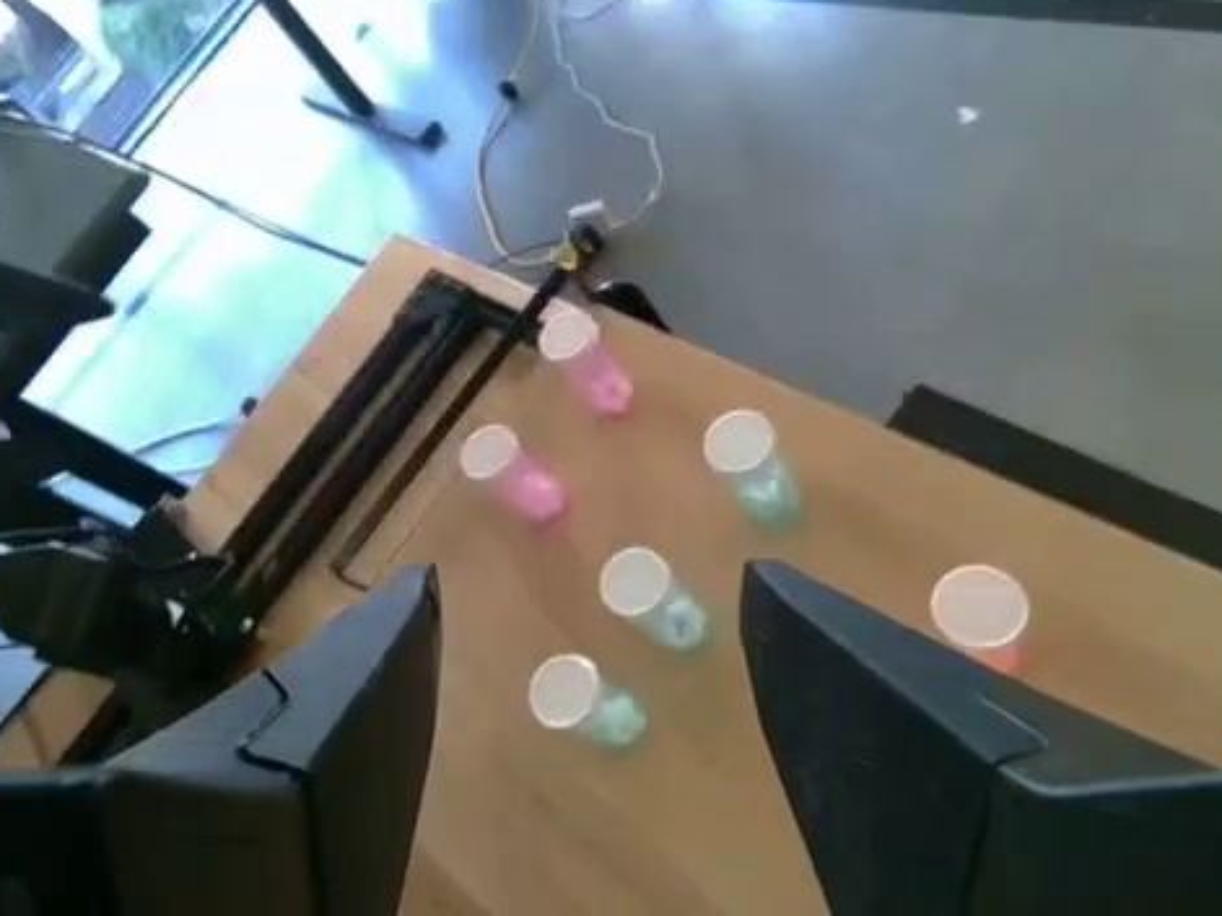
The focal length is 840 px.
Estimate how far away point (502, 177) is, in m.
2.188
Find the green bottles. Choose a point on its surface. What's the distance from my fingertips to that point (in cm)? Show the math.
Where the fingertips would meet: pixel (607, 592), depth ≈ 10.9 cm
Green bottles: pixel (644, 600), depth ≈ 30.6 cm
Ahead = object depth - fingertip depth = 30.6 - 10.9 = 19.7 cm
Right of the fingertips ≈ 3.2 cm
Down from the fingertips ≈ 3.6 cm
Total distance = sqrt(ahead^2 + right^2 + down^2) = sqrt(19.7^2 + 3.2^2 + 3.6^2) = 20.3 cm
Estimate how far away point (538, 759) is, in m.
0.364
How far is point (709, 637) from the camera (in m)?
0.352
